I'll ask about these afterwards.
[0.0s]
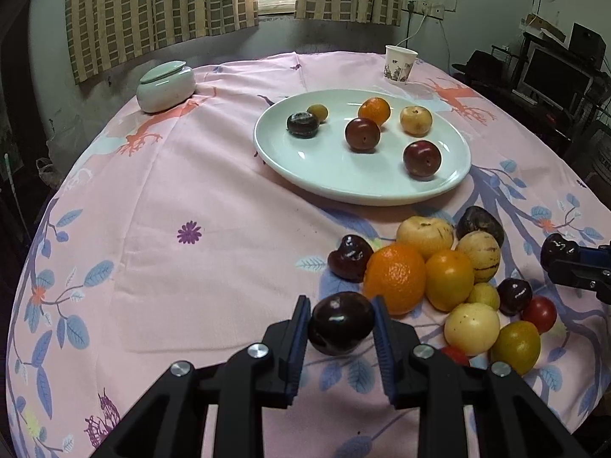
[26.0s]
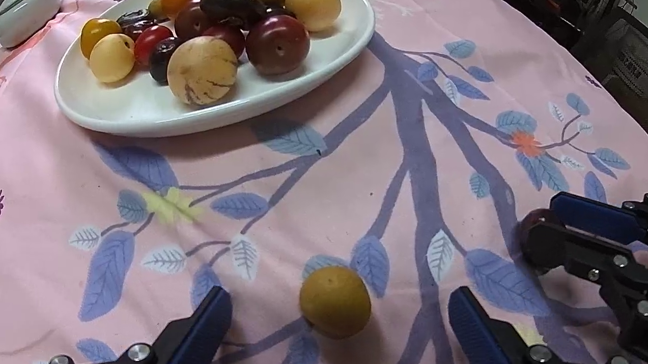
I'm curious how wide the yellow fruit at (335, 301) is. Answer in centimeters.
2.6 cm.
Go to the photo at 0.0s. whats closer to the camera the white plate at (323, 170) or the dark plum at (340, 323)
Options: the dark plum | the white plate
the dark plum
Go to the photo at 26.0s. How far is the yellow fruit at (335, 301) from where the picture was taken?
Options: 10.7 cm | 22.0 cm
10.7 cm
